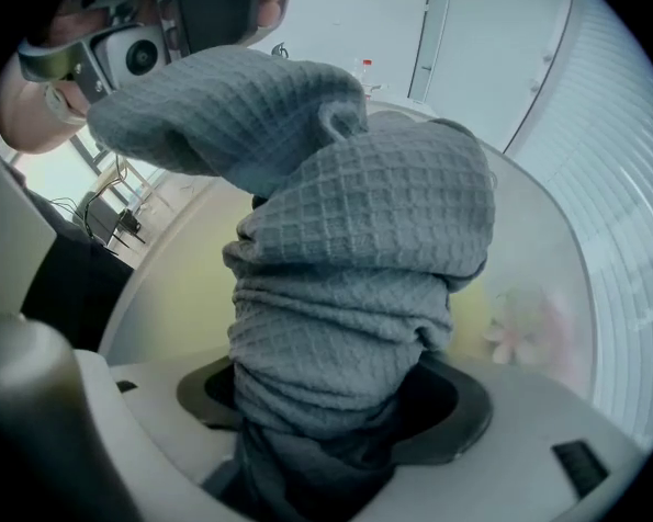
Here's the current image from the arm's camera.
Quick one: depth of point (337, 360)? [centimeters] 6.4 centimeters
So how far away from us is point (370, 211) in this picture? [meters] 0.063 meters
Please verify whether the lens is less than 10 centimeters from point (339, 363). yes
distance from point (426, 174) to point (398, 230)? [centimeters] 2.7 centimeters
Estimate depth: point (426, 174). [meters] 0.059 meters
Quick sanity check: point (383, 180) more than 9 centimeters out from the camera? no
